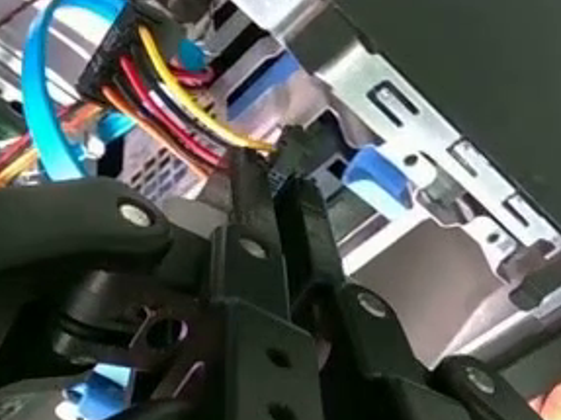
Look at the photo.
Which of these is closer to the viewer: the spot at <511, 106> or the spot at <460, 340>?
The spot at <511, 106>.
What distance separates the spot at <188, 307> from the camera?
11.5 cm.
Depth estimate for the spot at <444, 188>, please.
19.1 cm.
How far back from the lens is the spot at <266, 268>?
11.9 cm.
